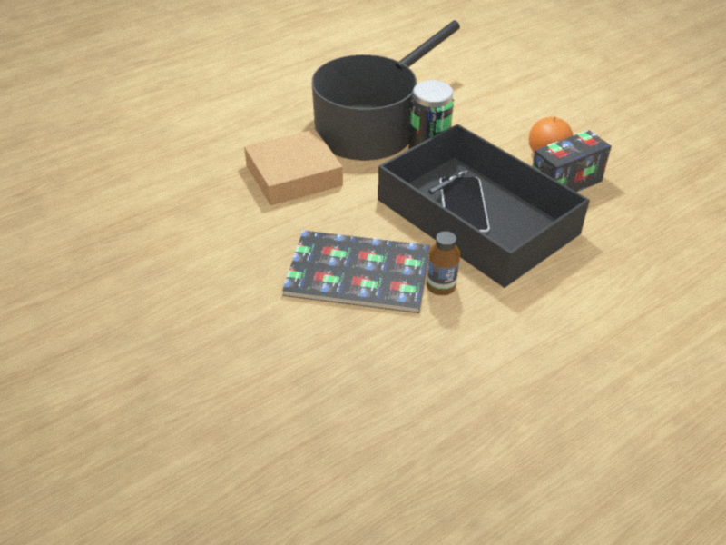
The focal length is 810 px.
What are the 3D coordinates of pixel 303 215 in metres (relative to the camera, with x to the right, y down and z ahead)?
(-0.104, -0.100, 1.414)

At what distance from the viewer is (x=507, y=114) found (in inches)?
65.08

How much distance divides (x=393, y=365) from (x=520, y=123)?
0.689 m

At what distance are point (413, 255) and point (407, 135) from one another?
1.078 feet

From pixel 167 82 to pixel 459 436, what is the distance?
105.9 cm

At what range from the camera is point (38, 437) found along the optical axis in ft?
3.531

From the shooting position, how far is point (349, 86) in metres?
1.636

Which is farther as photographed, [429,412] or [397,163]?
[397,163]

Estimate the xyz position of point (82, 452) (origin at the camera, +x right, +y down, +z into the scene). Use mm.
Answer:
(-369, 237, 1059)

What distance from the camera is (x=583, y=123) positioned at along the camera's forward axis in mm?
1631

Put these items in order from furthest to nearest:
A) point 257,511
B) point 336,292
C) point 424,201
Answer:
1. point 424,201
2. point 336,292
3. point 257,511

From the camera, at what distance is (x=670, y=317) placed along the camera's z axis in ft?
4.085

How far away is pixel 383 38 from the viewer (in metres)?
1.883

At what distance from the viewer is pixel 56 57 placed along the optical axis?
1806 mm

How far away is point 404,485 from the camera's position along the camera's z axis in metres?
1.028

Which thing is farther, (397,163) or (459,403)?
(397,163)

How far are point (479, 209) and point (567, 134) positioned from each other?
23.9 centimetres

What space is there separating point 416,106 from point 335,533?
78.7 cm

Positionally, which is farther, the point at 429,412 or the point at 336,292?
the point at 336,292

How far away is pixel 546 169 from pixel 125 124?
0.830 m

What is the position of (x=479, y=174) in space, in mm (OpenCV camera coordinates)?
(217, -182, 1500)

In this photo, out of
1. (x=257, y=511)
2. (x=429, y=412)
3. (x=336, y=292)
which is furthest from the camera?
(x=336, y=292)

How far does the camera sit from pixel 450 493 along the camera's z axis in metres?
1.021
